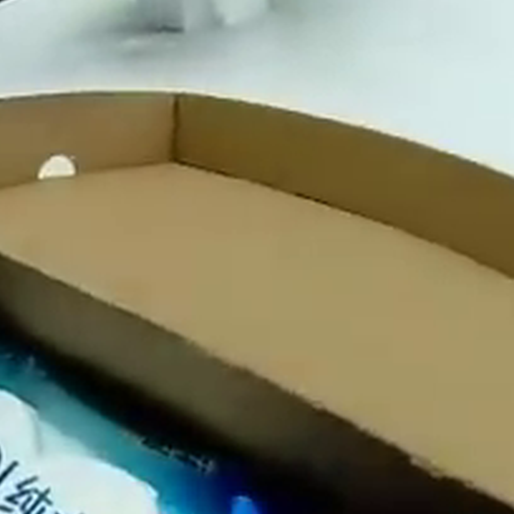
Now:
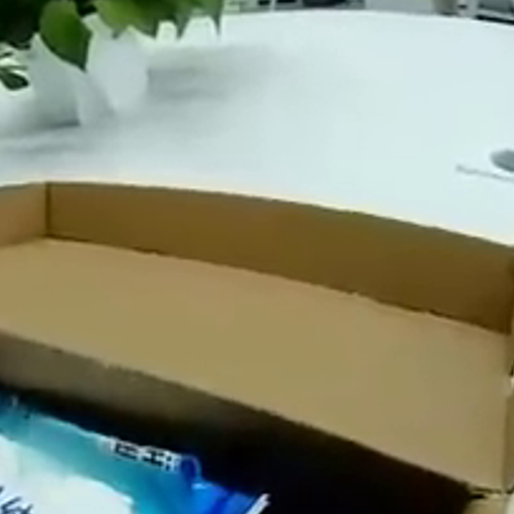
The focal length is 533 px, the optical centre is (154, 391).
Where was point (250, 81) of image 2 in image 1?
[374, 11]
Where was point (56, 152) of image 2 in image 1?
[158, 60]
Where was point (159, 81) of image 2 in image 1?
out of view
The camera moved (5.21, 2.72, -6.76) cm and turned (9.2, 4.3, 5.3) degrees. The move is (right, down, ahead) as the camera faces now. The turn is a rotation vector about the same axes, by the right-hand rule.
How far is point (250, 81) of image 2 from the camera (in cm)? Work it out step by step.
In image 1: (374, 11)
Lens distortion: too large to triangulate
Depth by eye ≈ 52.7 cm
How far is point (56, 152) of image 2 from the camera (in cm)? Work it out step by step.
In image 1: (158, 60)
Lens distortion: too large to triangulate
Depth by eye ≈ 52.5 cm
